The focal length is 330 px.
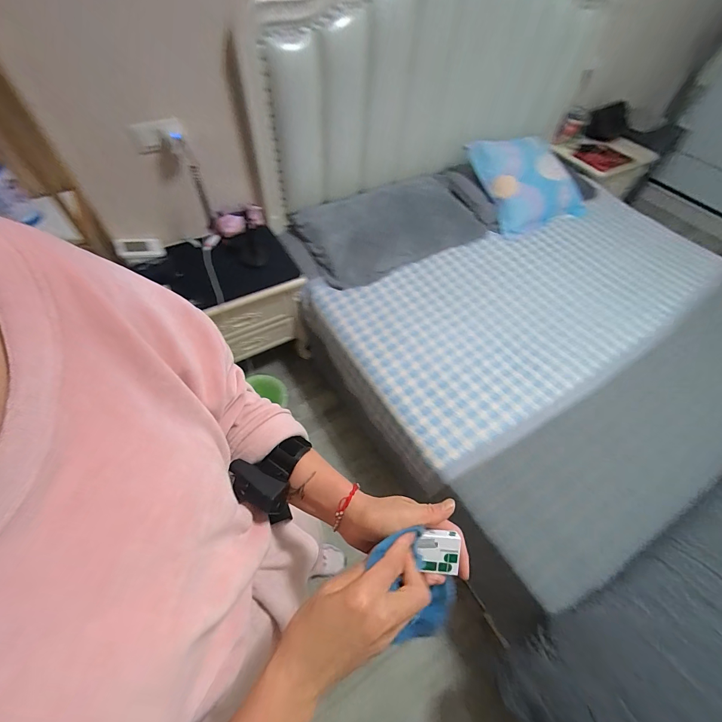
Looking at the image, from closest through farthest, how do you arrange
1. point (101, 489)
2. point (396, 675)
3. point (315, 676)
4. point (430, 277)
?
point (101, 489) < point (315, 676) < point (396, 675) < point (430, 277)

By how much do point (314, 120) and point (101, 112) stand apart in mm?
663

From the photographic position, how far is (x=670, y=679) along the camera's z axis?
61.6 cm

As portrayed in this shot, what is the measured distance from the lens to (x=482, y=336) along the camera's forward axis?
3.965ft

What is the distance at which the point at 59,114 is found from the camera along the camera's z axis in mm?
972

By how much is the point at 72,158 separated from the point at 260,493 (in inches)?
51.96

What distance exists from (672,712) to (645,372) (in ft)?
2.983

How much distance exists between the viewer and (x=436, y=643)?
3.425 ft

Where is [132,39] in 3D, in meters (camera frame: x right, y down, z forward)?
(-0.507, -0.714, 0.742)

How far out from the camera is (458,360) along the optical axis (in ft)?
3.762

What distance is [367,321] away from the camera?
1.218 m

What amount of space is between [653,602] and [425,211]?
1.391m

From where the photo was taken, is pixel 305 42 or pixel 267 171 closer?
pixel 305 42

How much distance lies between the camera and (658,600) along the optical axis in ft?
2.258

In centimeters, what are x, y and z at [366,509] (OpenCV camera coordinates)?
(0.6, 15.0, 33.5)

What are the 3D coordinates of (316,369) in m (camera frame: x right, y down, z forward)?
(-0.209, 0.039, 1.563)

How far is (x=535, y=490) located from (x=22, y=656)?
0.985 m

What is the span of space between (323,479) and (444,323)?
38.58 inches

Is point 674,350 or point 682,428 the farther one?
point 674,350

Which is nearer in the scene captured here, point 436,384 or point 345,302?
point 436,384

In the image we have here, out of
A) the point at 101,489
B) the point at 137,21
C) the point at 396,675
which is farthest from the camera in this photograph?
the point at 396,675

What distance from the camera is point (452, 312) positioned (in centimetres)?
127.8

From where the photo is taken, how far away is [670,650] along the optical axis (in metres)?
0.631
